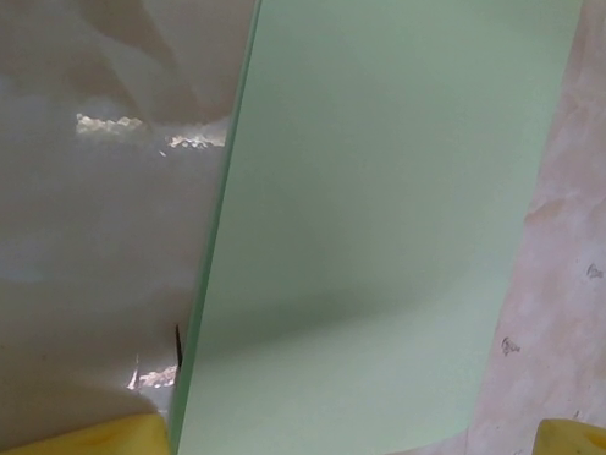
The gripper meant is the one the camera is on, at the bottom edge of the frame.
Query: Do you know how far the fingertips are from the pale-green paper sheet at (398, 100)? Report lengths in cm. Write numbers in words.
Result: seven centimetres
